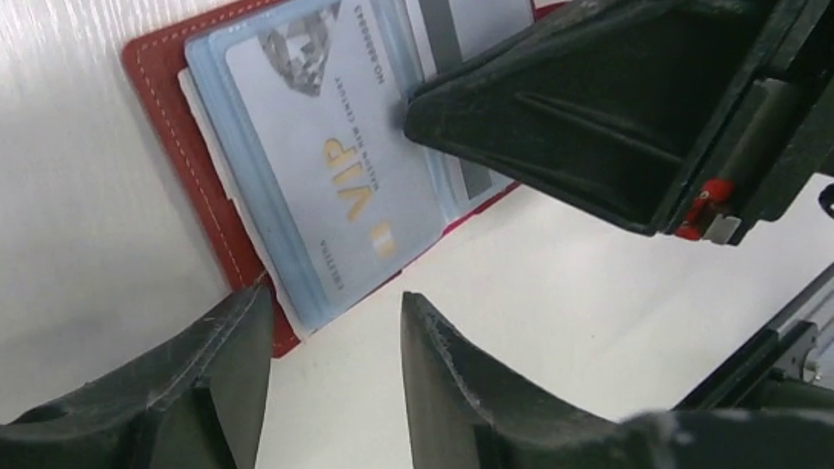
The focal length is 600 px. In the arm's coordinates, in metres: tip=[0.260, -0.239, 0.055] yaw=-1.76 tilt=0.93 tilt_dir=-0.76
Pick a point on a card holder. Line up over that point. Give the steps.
Card holder: at (300, 75)
Spot straight below the gripper: (261, 270)
Gap right in the picture ≈ 0.013 m
Gap up in the picture ≈ 0.059 m
Picture right, in the arm's axes = (cos(yaw), sin(yaw)) = (cos(-1.76), sin(-1.76)) = (-0.188, -0.982)
Picture up, in the arm's axes = (-sin(yaw), cos(yaw)) = (0.982, -0.188)
Move = gap right × picture right + gap up × picture up = 0.013 × (-0.188, -0.982) + 0.059 × (0.982, -0.188) = (0.055, -0.024) m
Goal = tip + move = (0.260, -0.239) + (0.055, -0.024) = (0.315, -0.263) m
Distance to move = √(0.055² + (-0.024)²) = 0.060 m
Already lined up (within 0.02 m)? 0.060 ≥ 0.02, so no
